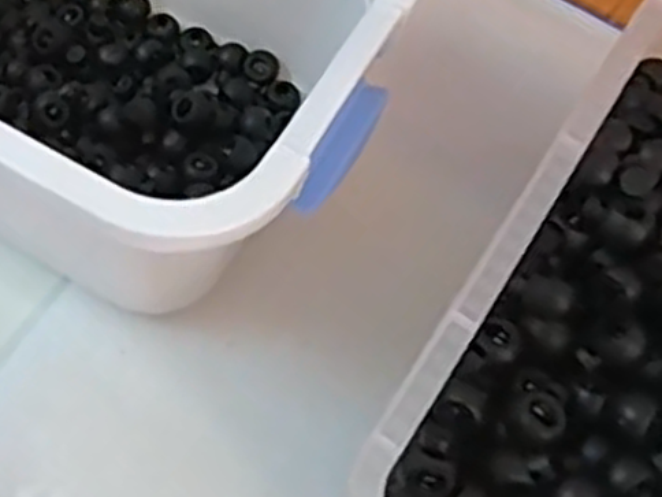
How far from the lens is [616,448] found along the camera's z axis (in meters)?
0.337

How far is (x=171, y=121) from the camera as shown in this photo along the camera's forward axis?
0.443 meters

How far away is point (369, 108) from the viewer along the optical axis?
393mm

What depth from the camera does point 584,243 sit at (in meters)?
0.346

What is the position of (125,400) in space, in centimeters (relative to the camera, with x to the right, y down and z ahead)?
(-8.6, 6.3, 40.6)

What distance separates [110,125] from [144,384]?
0.114 metres

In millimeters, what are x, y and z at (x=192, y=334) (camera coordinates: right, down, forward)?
(-60, 37, 422)

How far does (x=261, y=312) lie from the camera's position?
0.434 m

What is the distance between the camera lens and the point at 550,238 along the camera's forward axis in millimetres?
342

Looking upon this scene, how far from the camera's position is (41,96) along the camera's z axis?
427mm

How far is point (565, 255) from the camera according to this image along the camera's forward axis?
0.351m

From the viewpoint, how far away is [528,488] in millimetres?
325

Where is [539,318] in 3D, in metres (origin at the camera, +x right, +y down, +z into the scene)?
(0.065, 0.022, 0.344)
